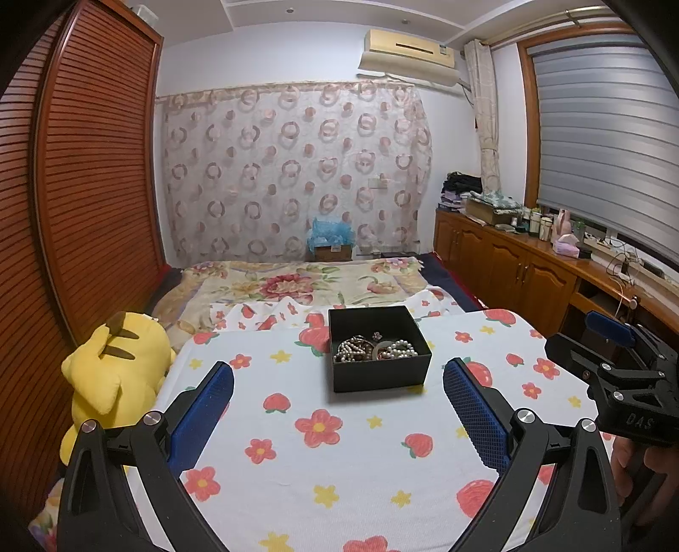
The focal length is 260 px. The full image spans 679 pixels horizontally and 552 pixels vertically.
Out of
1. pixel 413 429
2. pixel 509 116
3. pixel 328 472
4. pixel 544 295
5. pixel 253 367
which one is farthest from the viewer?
pixel 509 116

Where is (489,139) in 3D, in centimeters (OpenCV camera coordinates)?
(127.0, -126.5, 166.6)

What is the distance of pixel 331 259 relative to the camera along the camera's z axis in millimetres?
2040

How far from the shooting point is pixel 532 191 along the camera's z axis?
150.8cm

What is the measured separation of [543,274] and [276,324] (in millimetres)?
1389

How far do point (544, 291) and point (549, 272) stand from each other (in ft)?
0.356

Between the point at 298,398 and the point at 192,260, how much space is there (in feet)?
7.262

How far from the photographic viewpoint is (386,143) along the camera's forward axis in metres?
1.931

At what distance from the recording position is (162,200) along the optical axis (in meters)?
1.781

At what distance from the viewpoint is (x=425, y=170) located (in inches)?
81.14

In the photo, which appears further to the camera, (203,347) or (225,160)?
(225,160)

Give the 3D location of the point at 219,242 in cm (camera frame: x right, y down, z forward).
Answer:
(-103.7, -40.0, 206.3)

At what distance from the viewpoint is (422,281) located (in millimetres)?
1328

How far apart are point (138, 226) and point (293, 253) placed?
1.432 meters

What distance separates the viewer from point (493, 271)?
62.05 inches

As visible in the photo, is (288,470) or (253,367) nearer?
(288,470)

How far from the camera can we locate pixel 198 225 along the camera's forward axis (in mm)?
1963
